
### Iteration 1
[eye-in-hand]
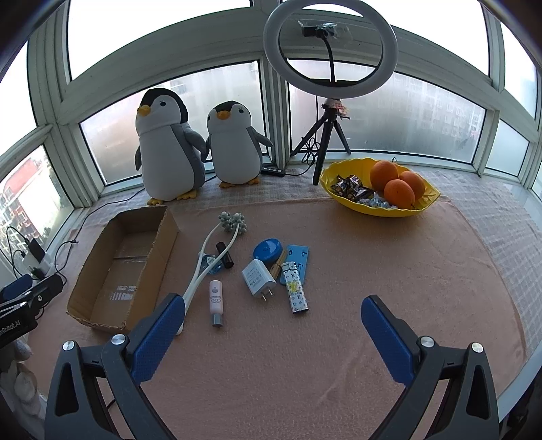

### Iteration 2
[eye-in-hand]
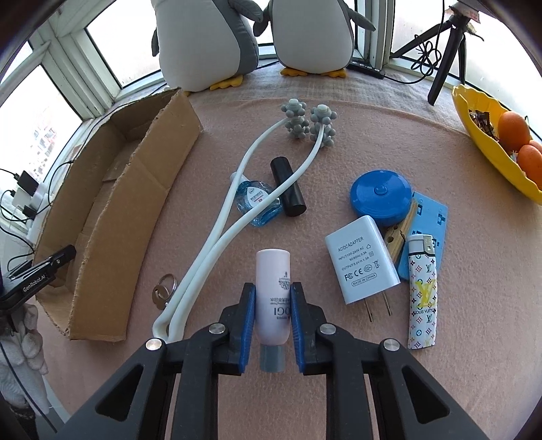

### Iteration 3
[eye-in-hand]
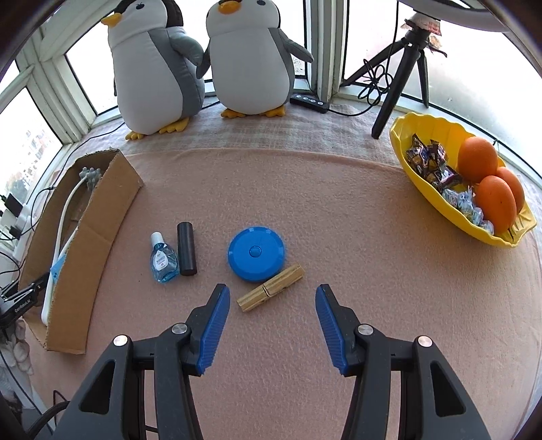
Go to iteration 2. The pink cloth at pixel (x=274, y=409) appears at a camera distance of four inches.
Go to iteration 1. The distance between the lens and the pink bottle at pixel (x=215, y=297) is eleven inches.
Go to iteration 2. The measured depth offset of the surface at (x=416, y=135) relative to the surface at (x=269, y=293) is three inches.
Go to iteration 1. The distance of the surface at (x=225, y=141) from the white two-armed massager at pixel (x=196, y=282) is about thirteen inches.
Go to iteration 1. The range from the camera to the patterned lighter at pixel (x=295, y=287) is twelve inches.
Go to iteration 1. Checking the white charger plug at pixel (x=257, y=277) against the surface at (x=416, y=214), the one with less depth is the white charger plug at pixel (x=257, y=277).
